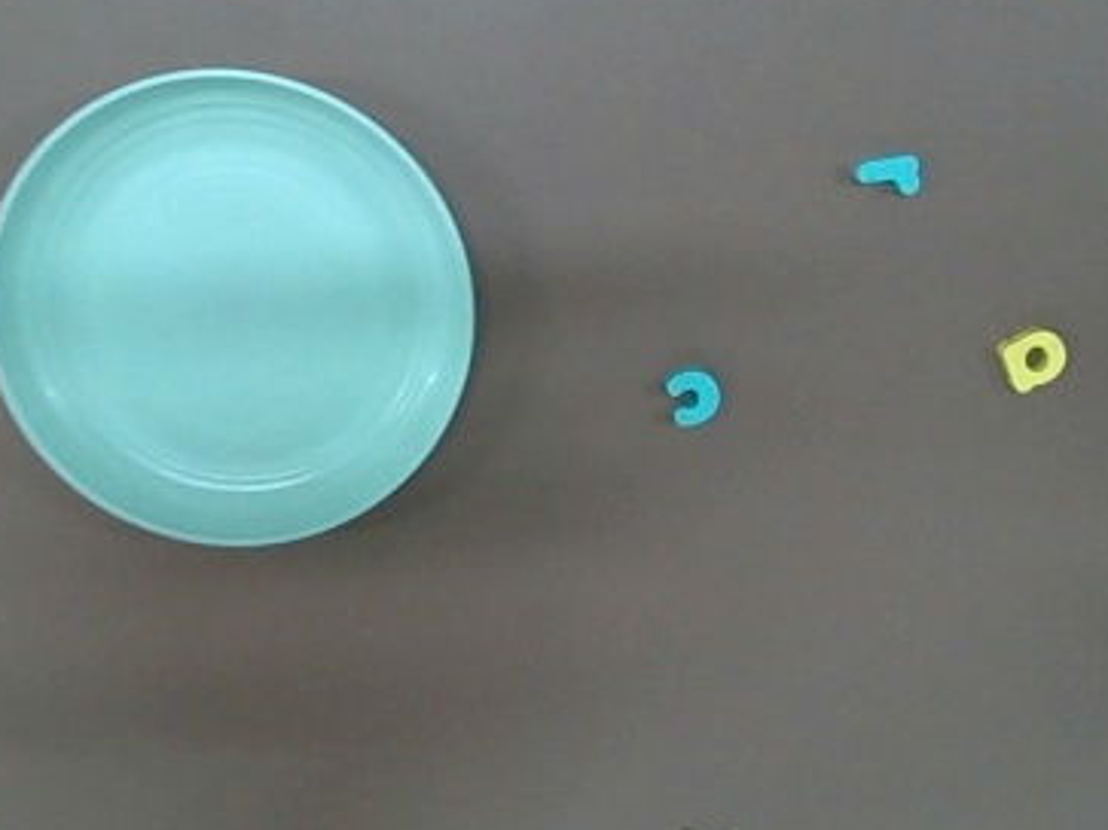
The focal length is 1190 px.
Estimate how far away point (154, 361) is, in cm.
50.2
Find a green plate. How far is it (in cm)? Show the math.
Pixel: (230, 318)
Endpoints: (228, 71), (228, 544)
Size in the image = 544 - 71 = 473 px
Real size ≈ 19.6 cm
Depth = focal length · real size / size in the image = 1190 · 19.6 / 473 = 49.3 cm
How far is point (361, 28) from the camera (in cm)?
46.9
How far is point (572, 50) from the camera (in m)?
0.47
